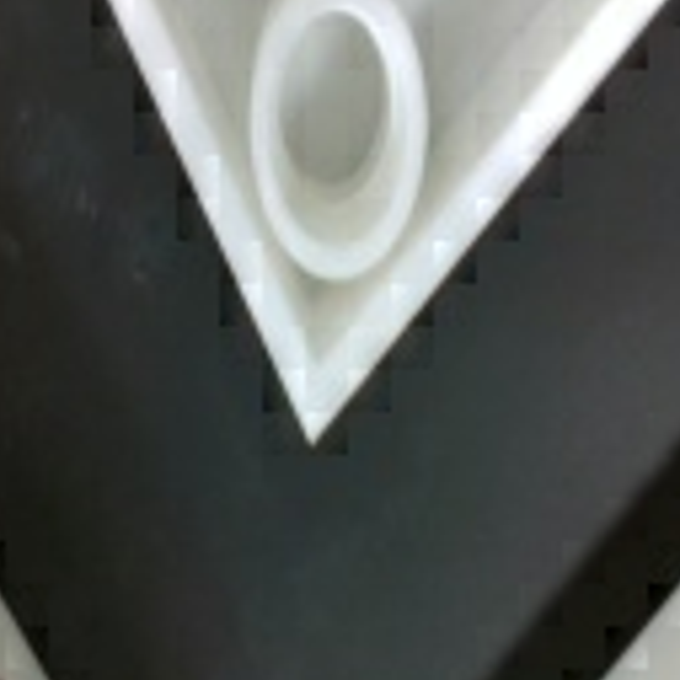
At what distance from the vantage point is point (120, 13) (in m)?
0.15

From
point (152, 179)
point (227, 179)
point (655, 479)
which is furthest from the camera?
point (655, 479)

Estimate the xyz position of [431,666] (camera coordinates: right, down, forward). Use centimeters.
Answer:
(2.2, 4.5, 20.7)

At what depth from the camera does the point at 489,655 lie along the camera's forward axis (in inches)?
8.19

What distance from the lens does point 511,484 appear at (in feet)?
0.66

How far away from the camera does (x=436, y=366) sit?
194 millimetres

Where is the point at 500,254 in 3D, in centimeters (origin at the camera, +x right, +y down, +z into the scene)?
(3.6, -1.1, 19.1)

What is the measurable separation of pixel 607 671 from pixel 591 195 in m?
0.07

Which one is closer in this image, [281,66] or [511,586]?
[281,66]

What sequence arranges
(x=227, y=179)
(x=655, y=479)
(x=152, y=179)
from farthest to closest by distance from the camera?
(x=655, y=479), (x=152, y=179), (x=227, y=179)

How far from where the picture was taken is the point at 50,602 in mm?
198

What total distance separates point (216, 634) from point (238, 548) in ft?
0.04

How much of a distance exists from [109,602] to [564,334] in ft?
0.37

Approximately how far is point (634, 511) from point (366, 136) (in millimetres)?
83

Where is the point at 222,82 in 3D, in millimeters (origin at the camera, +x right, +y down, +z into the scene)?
(-25, -31, 177)

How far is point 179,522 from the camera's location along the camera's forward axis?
0.20 m

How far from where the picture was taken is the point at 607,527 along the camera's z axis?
20.5 cm

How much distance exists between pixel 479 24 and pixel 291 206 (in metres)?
0.05

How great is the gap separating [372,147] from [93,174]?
60 millimetres

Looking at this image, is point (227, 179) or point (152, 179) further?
point (152, 179)

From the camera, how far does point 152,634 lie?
0.20 meters

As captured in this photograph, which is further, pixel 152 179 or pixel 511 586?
pixel 511 586

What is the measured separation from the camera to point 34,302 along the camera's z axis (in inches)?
7.31
